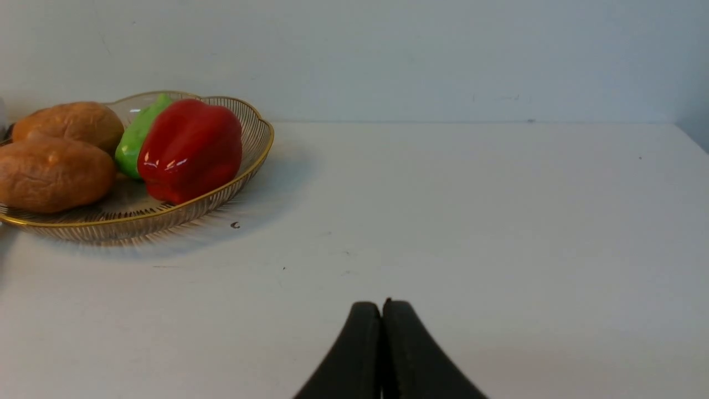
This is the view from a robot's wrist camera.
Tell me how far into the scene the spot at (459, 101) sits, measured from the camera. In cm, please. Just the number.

55.6

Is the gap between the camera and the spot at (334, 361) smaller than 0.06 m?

No

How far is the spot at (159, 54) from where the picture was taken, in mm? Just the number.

540

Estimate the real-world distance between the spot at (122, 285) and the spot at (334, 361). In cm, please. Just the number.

31.3

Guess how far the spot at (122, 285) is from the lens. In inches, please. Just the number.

13.8

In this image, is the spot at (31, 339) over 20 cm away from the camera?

Yes

